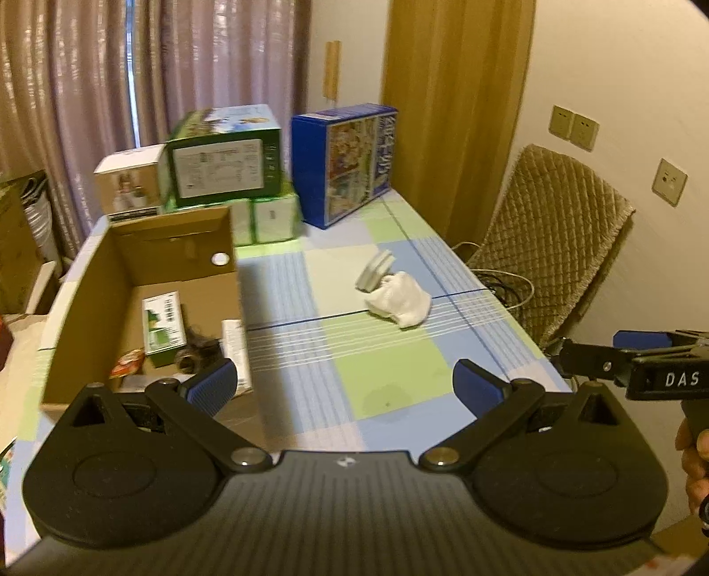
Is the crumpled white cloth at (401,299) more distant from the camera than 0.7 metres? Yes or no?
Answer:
No
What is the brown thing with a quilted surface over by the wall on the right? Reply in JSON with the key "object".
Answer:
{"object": "chair"}
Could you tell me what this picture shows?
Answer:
A black gripper reaches toward a table with a checked blue, green and white cloth, which holds an open cardboard box, several other boxes and a crumpled white cloth, with curtains and a quilted chair behind it.
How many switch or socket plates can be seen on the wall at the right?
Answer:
There are three plates on the wall.
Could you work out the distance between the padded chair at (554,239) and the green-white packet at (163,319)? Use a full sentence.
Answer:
Measured point to point, the padded chair at (554,239) and the green-white packet at (163,319) are 0.943 metres apart.
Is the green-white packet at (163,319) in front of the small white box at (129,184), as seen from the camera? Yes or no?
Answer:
Yes
